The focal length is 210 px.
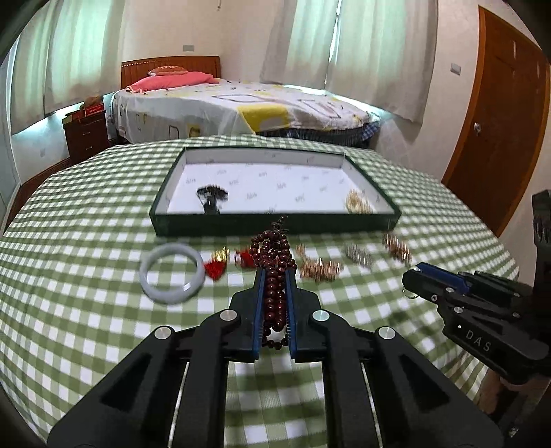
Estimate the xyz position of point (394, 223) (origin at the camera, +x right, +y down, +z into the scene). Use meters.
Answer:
(0.174, 0.002, 0.280)

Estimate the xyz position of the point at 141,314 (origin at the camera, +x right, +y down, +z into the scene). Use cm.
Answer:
(-11.9, 8.2, 14.7)

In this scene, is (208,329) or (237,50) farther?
(237,50)

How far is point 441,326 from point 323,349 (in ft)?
0.690

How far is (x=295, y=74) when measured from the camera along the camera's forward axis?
64.95 inches

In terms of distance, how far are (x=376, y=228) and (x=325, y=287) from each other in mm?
138

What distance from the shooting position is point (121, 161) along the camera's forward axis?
0.371 metres

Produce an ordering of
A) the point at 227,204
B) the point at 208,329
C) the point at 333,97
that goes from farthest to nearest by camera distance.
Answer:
the point at 333,97 > the point at 227,204 > the point at 208,329

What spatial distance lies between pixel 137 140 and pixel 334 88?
1.628 meters

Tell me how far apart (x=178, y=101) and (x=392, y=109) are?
5.018ft

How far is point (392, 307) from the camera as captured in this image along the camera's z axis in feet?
0.606

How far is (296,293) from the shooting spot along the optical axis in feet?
0.312

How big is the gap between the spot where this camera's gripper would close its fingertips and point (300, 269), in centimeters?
9.0

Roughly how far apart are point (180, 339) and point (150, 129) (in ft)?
3.998

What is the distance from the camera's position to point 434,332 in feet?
0.520

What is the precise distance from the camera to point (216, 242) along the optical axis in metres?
0.230

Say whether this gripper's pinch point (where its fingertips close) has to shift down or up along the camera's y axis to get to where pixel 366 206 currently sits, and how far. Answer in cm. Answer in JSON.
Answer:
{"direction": "up", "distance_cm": 5.9}

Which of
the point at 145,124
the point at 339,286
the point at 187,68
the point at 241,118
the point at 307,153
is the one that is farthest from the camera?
the point at 187,68

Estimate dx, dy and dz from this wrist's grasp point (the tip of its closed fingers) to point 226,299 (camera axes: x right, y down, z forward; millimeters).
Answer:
(-44, 34, 47)

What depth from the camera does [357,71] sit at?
131.3cm

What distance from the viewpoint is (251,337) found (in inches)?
2.78

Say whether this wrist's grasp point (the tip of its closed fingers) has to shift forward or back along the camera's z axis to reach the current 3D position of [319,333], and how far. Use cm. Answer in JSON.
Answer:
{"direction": "back", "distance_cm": 5.9}

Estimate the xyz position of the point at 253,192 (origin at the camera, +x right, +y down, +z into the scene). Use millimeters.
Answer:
(-34, -46, 319)

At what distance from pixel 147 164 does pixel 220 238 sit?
269 mm

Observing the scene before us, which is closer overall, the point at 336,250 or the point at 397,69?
the point at 336,250

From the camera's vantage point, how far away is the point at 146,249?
20.5 centimetres

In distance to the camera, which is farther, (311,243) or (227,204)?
(227,204)
